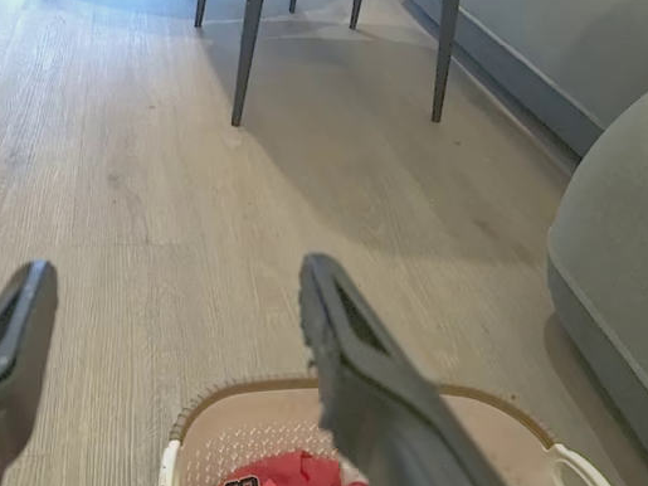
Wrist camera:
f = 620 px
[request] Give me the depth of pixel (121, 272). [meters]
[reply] That's 0.771 meters.
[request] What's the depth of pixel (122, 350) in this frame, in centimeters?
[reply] Estimated at 68.1 centimeters.
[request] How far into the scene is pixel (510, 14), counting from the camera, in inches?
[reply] That's 50.1 inches.
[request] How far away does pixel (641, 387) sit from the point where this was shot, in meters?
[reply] Close to 0.634 meters.
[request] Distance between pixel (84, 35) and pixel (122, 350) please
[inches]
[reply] Somewhere around 36.1 inches.
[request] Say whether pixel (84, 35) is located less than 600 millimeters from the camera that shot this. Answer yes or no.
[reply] No
